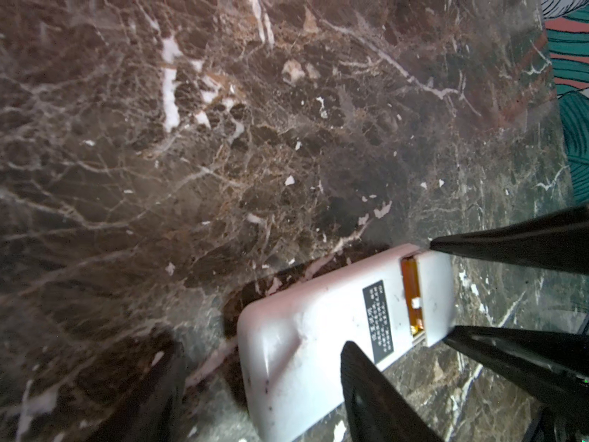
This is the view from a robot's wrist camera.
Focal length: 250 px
To be level with the batteries near (411, 286), the gripper must still advance 1.8in.
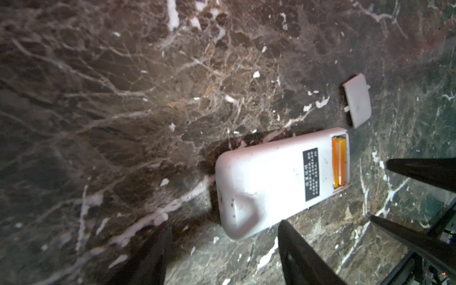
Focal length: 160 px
To be level with the batteries, the gripper must still advance 2.1in.
